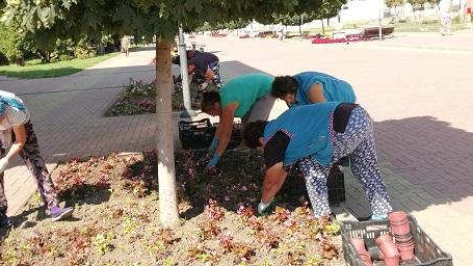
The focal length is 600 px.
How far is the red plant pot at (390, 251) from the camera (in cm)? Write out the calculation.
Endpoints: (379, 250), (398, 250)
Actual size ≈ 11.1 cm
Size in pixels = 398 − 379 = 19 px
Distance = focal length × actual size ÷ size in pixels = 600 × 11.1 ÷ 19 = 350.5 cm
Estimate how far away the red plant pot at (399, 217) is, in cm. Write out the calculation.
Endpoints: (387, 218), (407, 215)
Actual size ≈ 11.9 cm
Size in pixels = √((407 − 387)² + (218 − 215)²) = 20 px
Distance = focal length × actual size ÷ size in pixels = 600 × 11.9 ÷ 20 = 357.0 cm
